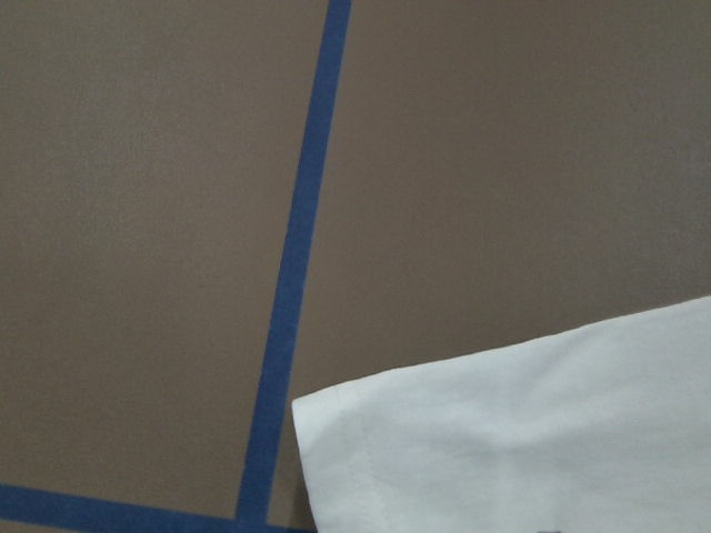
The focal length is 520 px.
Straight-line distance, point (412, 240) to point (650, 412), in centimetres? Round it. 10 centimetres
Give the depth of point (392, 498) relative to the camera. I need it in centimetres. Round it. 16 centimetres
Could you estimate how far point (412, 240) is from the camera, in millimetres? 190 millimetres
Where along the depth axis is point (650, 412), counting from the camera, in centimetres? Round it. 17 centimetres
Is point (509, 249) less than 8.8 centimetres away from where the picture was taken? no
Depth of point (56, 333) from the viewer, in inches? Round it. 7 inches
